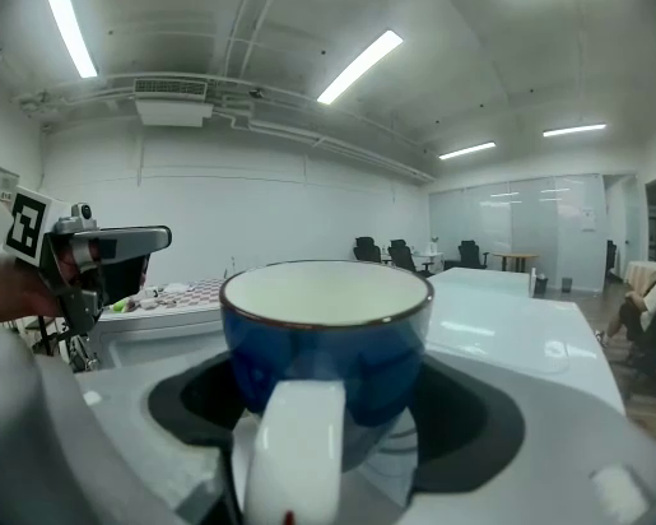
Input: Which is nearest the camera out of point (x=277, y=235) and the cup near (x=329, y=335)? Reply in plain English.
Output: The cup near (x=329, y=335) is nearer.
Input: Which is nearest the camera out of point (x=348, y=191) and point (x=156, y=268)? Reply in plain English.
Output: Point (x=156, y=268) is nearer.
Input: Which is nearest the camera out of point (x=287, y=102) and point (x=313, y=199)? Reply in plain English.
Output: Point (x=287, y=102) is nearer.
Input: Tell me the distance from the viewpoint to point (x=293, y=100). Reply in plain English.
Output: The depth is 2.49 metres.
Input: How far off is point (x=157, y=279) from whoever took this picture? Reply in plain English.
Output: Point (x=157, y=279) sits about 2.28 metres away.
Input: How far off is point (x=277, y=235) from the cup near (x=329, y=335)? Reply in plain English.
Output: Estimated: 3.33 metres.
